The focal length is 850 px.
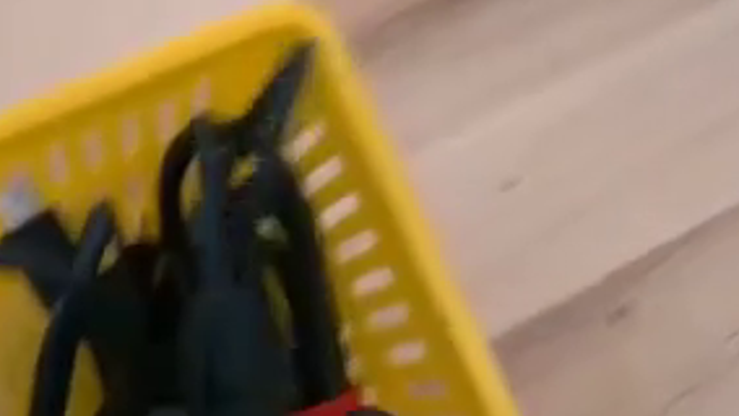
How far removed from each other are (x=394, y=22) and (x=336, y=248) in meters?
0.080

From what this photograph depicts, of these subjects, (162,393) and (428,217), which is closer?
(162,393)

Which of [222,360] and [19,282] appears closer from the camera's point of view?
[222,360]

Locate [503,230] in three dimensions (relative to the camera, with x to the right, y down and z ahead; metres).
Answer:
(0.031, 0.006, 0.211)

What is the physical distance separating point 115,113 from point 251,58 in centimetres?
2.4

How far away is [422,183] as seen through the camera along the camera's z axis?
0.681 ft

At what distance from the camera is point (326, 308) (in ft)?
0.465

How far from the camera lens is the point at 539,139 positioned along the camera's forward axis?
0.220 metres

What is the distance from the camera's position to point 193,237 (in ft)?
0.446

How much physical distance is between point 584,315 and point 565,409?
23 mm

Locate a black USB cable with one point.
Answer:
[230,323]

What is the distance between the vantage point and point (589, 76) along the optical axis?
22.7cm

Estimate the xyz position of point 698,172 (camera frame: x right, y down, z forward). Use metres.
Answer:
(0.080, -0.008, 0.232)

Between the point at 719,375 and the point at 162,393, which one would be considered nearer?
the point at 162,393

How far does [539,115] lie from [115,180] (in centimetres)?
11.4

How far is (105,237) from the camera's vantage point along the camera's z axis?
0.450 feet

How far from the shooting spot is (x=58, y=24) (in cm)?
18.7

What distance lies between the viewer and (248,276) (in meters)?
0.133
